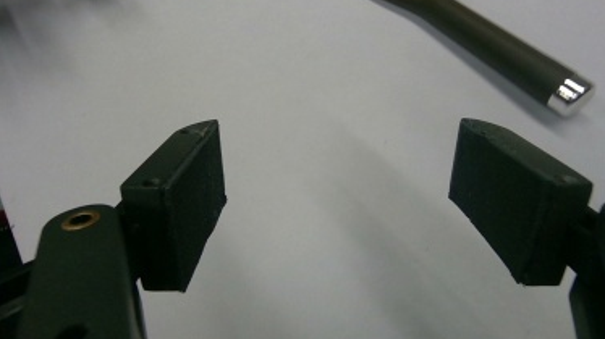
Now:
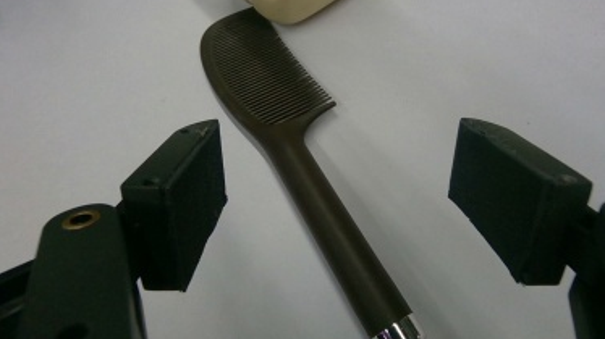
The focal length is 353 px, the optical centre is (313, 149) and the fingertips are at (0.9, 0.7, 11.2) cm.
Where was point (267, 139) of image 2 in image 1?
[416, 2]
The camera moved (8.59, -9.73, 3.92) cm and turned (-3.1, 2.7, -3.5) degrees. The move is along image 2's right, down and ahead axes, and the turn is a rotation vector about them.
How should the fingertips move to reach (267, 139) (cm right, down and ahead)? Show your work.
In image 1: (416, 2)
Lens distortion: small
Without the rotation = (416, 2) rotated by (3.1, -2.7, 3.5) degrees = (410, -13)
Disparity in y = -13 - 139 = -152 px
Pixels from centre = -13 - 149 = -162 px
Depth = (focal length * move down - pixels from centre * move ahead) / disparity = (353 * (-9.73) - (-162) * 3.92) / (-152) = (-3434.69 - (-635.04)) / (-152) = -2799.65 / (-152) = 18.4 cm
Right of the camera = (x - centre x) * depth / focal length = (267 - 313) * 18.4 / 353 = -2.4 cm
Down from the camera = (y - centre y) * depth / focal length = (139 - 149) * 18.4 / 353 = -0.5 cm
From the fingertips = (right, down, depth) - fingertips = (-2.4, -0.5, 18.4) - (0.9, 0.7, 11.2) = (-3.3, -1.2, 7.2) cm
Would closing now pinch that exact spot? no
